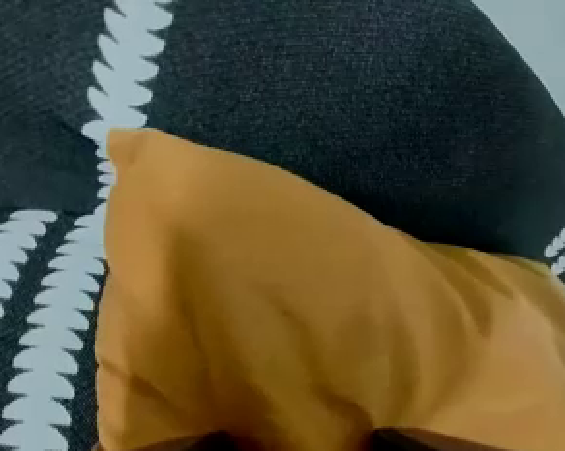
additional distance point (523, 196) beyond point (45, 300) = 4.6 in
